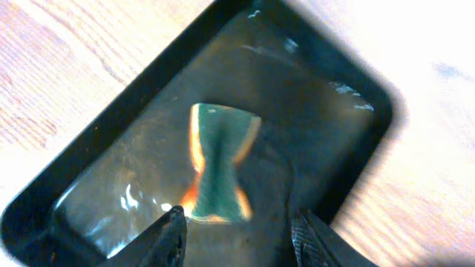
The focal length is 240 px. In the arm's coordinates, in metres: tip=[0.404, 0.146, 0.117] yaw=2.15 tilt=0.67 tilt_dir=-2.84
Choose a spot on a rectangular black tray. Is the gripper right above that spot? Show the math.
Rectangular black tray: at (33, 243)
Going straight down, the gripper lands at: (212, 200)
Offset right in the image ≈ -0.118 m
Offset up in the image ≈ -0.029 m
Image right, in the arm's axes = (cos(yaw), sin(yaw)) = (cos(2.15), sin(2.15)) = (-0.547, 0.837)
Image up, in the arm's axes = (-sin(yaw), cos(yaw)) = (-0.837, -0.547)
Move = offset right * image right + offset up * image up = -0.118 * (-0.547, 0.837) + (-0.029) * (-0.837, -0.547) = (0.089, -0.083) m
Target = tip + move = (0.404, 0.146) + (0.089, -0.083) = (0.493, 0.063) m
Length of the move = sqrt(0.089^2 + (-0.083)^2) = 0.122 m
Lined up (within 0.02 m)? 0.122 >= 0.02, so no
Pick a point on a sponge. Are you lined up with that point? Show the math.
Sponge: at (225, 126)
Going straight down, the gripper lands at: (212, 200)
Offset right in the image ≈ 0.008 m
Offset up in the image ≈ 0.056 m
Image right, in the arm's axes = (cos(yaw), sin(yaw)) = (cos(2.15), sin(2.15)) = (-0.547, 0.837)
Image up, in the arm's axes = (-sin(yaw), cos(yaw)) = (-0.837, -0.547)
Move = offset right * image right + offset up * image up = 0.008 * (-0.547, 0.837) + 0.056 * (-0.837, -0.547) = (-0.051, -0.024) m
Target = tip + move = (0.404, 0.146) + (-0.051, -0.024) = (0.353, 0.122) m
Length of the move = sqrt((-0.051)^2 + (-0.024)^2) = 0.056 m
Lined up (within 0.02 m)? 0.056 >= 0.02, so no
